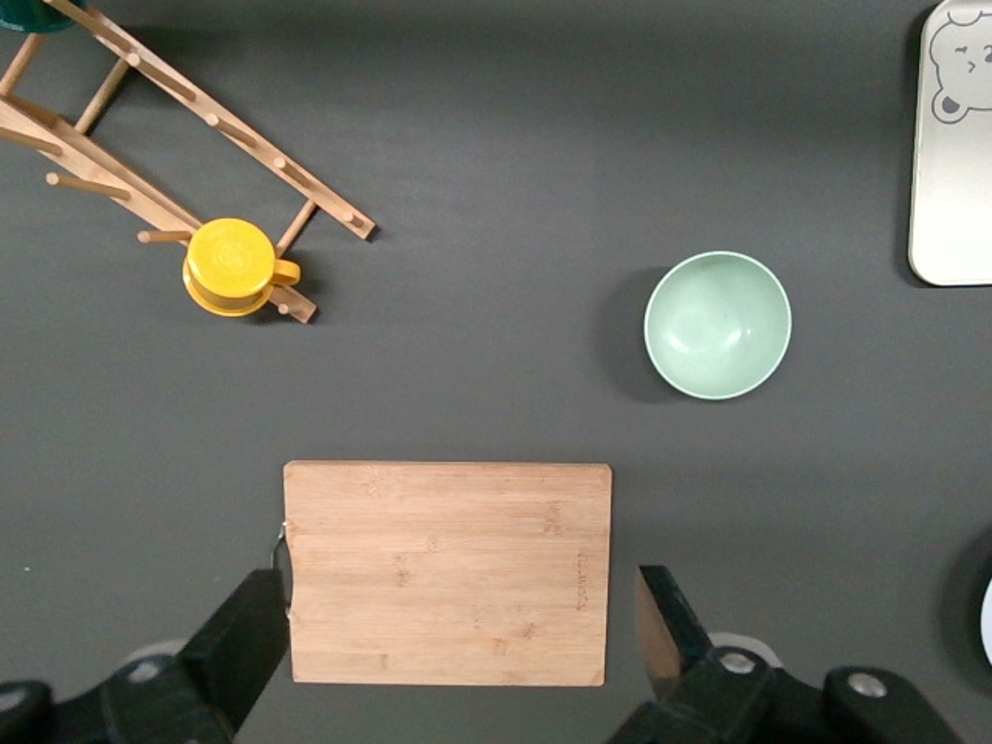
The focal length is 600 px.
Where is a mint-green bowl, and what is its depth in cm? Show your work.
Location: (716, 326)
Endpoints: (717, 251), (717, 400)
Size in pixels = 400 − 251 = 149 px
Real size ≈ 13.8 cm
Depth = focal length × real size ÷ size in pixels = 600 × 13.8 ÷ 149 = 55.6 cm
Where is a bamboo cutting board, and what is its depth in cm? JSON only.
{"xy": [448, 571], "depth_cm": 61.7}
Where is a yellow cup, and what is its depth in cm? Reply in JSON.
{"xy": [231, 267], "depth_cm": 48.9}
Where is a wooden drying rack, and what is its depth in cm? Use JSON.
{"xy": [143, 196], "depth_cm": 52.6}
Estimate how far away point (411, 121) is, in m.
0.58
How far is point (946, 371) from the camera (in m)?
0.61
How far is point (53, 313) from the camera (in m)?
0.60
